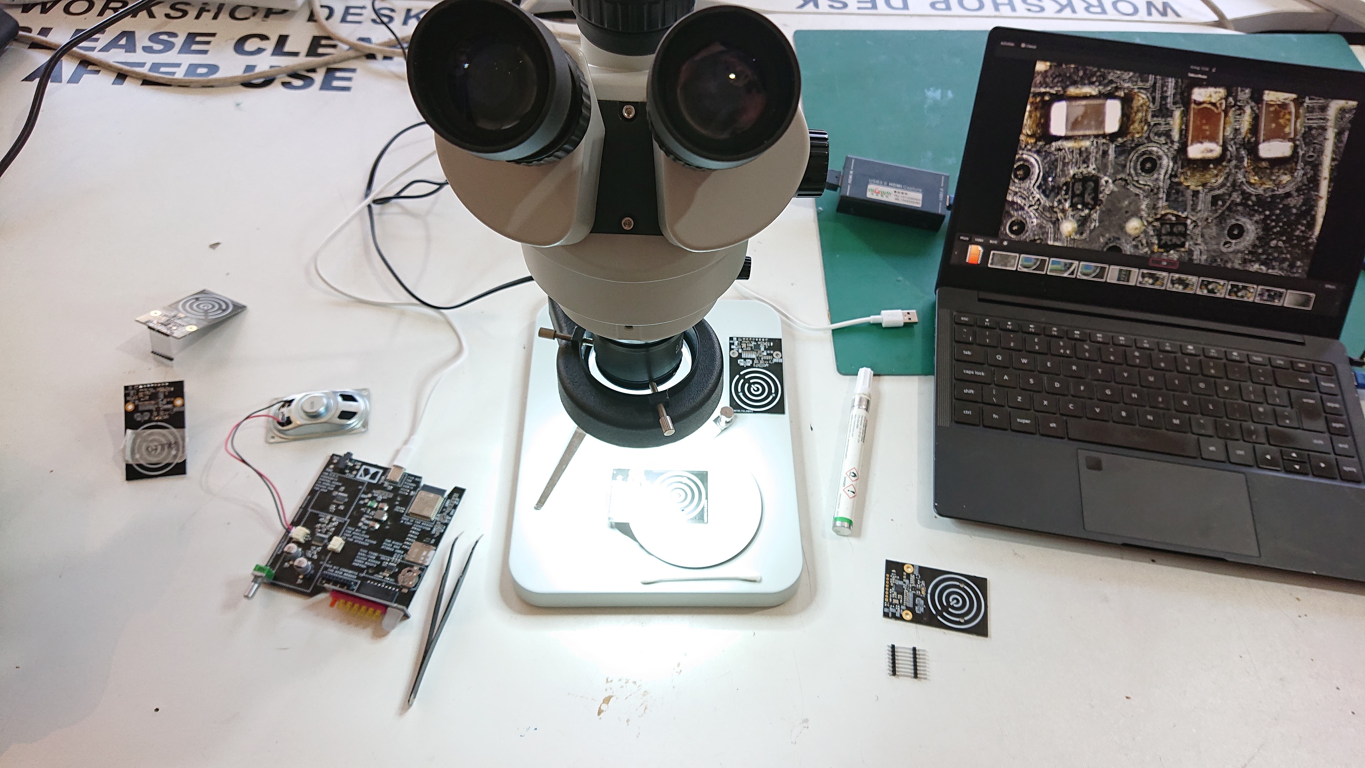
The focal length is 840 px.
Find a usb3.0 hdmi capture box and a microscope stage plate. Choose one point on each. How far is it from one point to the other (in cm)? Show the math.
Usb3.0 hdmi capture box: at (892, 193), depth ≈ 63.1 cm
Microscope stage plate: at (664, 495), depth ≈ 47.8 cm
Gap across the image ≈ 26.5 cm
Depth gap = 63.1 - 47.8 = 15.3 cm
Total distance = √(gap across the image² + depth gap²) = √(26.5² + 15.3²) = 30.6 cm
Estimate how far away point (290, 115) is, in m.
0.698
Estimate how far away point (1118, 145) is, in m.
0.541
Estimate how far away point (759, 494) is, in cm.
48.1
